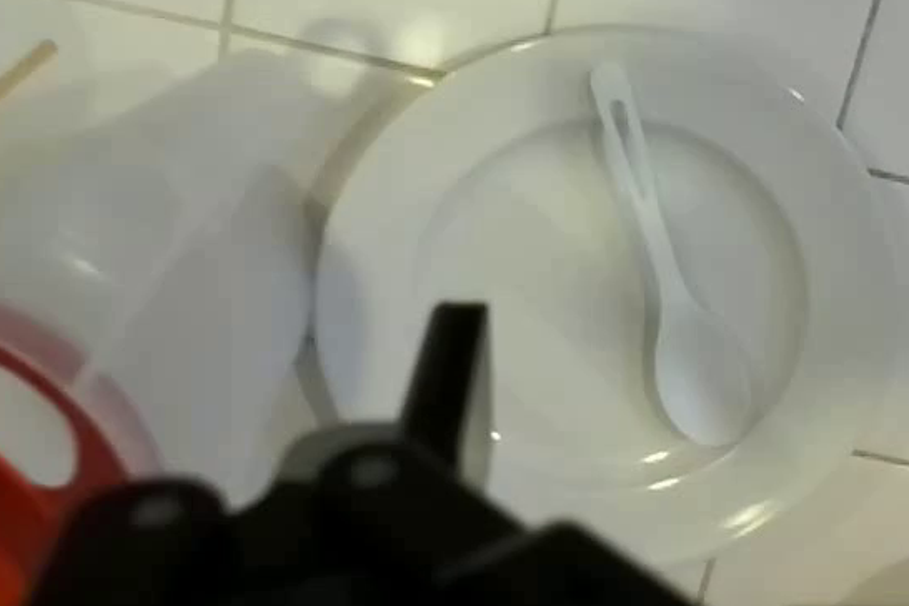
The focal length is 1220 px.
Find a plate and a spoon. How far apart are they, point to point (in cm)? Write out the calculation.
Plate: pixel (476, 215), depth ≈ 44.7 cm
Spoon: pixel (698, 360), depth ≈ 45.1 cm
Difference in the image plane ≈ 9.8 cm
Depth difference = 45.1 - 44.7 = 0.4 cm
Distance = sqrt(difference in the image plane^2 + depth difference^2) = sqrt(9.8^2 + 0.4^2) = 9.8 cm
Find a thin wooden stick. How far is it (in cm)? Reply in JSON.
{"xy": [2, 85], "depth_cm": 44.0}
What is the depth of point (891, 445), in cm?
48.2
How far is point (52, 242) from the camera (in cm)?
26.8
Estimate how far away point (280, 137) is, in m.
0.446
